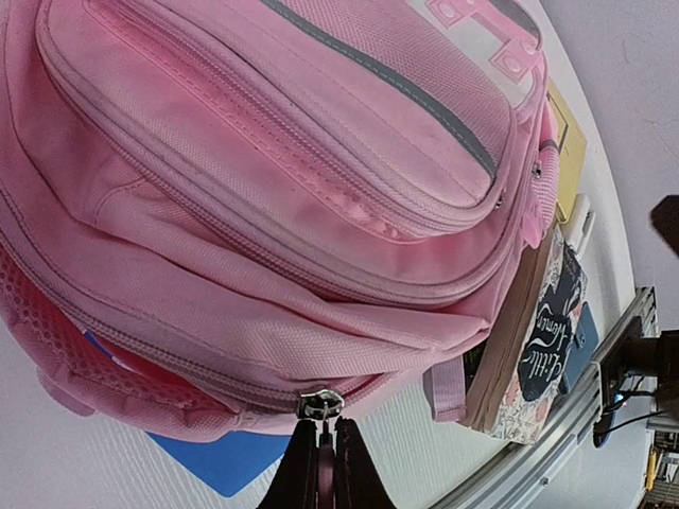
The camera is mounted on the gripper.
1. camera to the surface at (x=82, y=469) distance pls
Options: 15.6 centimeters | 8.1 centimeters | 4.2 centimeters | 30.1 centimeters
15.6 centimeters
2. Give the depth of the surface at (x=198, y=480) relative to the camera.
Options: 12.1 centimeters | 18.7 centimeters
18.7 centimeters
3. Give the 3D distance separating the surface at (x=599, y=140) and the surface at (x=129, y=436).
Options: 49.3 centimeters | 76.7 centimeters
76.7 centimeters
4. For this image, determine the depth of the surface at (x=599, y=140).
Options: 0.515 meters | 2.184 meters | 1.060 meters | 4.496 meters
0.515 meters
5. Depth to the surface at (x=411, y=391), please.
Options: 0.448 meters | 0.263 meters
0.263 meters
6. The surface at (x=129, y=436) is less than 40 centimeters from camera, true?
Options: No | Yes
Yes
